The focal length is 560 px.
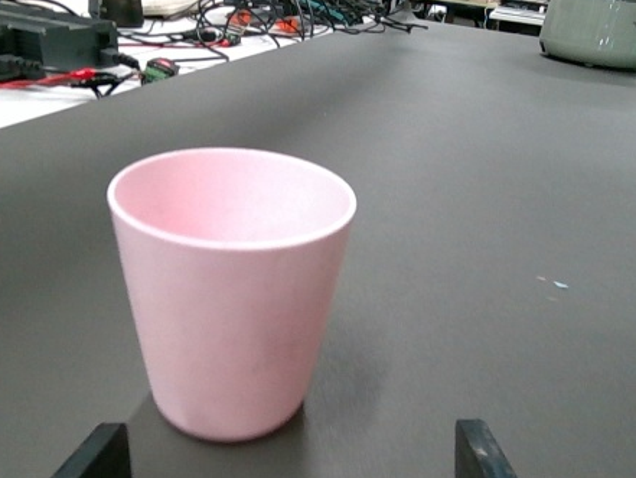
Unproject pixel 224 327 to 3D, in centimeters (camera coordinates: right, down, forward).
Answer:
(-2.6, 2.5, 15.8)

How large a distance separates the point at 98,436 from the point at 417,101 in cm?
61.7

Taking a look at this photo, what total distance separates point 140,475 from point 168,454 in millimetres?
11

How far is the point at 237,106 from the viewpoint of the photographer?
1.935 ft

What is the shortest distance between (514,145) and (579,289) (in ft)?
0.930

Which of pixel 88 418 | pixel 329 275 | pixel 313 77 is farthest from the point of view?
pixel 313 77

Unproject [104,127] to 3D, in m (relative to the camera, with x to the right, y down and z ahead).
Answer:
(-0.183, -0.095, 0.483)

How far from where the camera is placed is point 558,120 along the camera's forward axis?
67.8 centimetres

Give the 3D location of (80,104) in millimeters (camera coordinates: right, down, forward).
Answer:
(-234, -132, 555)

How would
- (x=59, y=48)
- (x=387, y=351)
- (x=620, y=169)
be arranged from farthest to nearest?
(x=59, y=48) → (x=620, y=169) → (x=387, y=351)

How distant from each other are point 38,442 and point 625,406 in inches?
8.69

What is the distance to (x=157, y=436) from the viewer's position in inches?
7.46

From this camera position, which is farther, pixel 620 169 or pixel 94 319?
pixel 620 169

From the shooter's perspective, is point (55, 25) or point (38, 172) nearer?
point (38, 172)

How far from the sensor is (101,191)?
14.38 inches

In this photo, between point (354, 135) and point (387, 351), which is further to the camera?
point (354, 135)

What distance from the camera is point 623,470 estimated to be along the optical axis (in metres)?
0.192

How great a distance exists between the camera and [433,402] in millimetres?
216

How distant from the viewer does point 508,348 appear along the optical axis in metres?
0.252

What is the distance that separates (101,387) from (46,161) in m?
0.252

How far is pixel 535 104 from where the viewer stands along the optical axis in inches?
29.67

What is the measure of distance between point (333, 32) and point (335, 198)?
1134 millimetres

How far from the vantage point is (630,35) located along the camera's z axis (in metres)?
1.097
